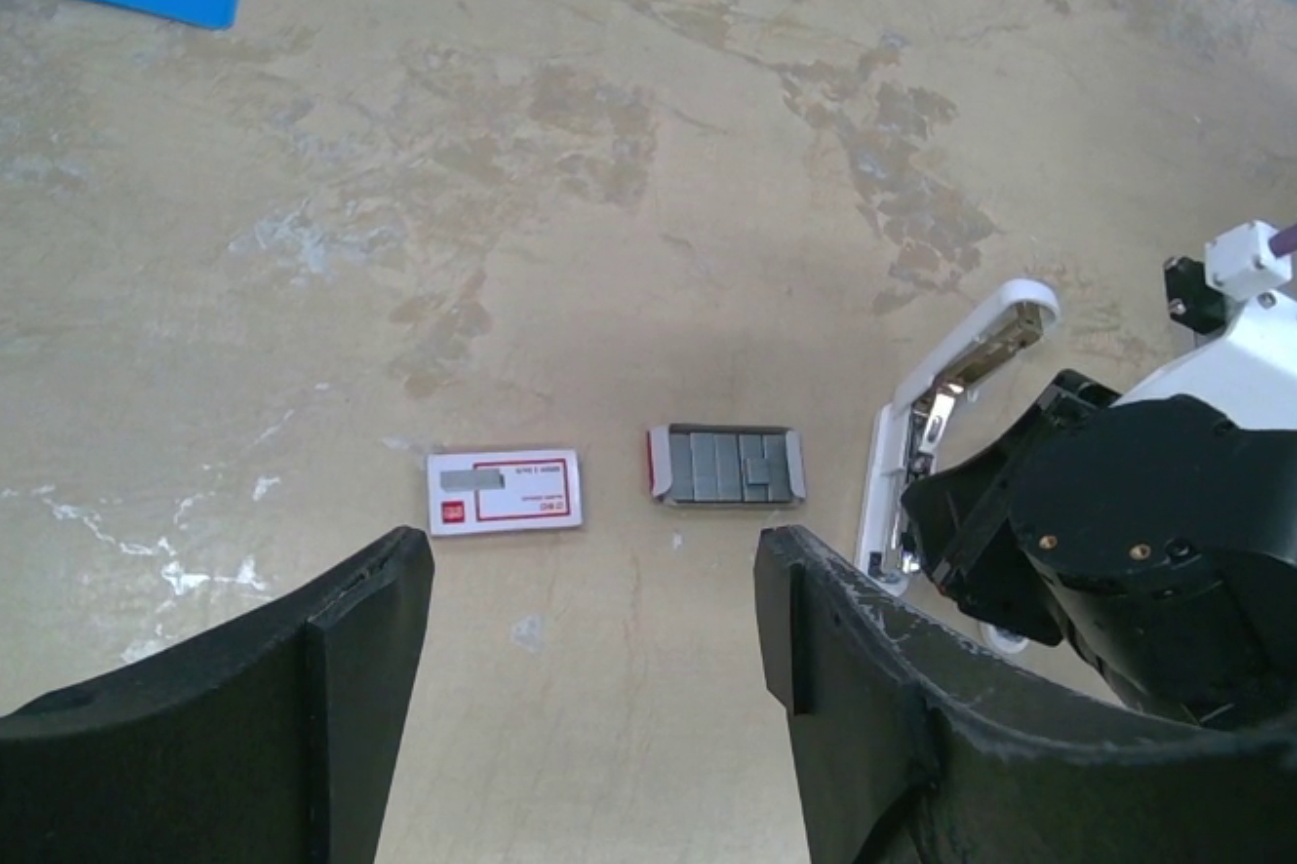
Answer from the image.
> What gripper opening do I need for the red-and-white box? Reply in plain English.
Somewhere near 3.6 cm.
> Check the length of the red-and-white box. Reply in plain English.
It comes to about 6.9 cm.
> Now determine: the table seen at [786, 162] or the red-and-white box, which is farther from the camera? Reply in plain English.
The table, by depth.
> Determine the distance from the table to the red-and-white box seen at [504, 490]. Reply in plain English.
26.1 cm or so.
